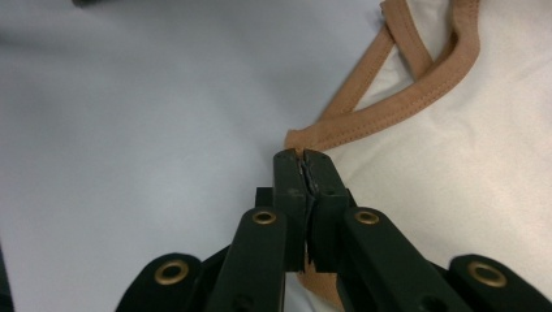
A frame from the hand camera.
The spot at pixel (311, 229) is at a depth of 8.3 cm.
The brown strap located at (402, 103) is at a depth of 12.5 cm.
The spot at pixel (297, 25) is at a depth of 15.2 cm.
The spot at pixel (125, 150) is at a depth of 12.4 cm.
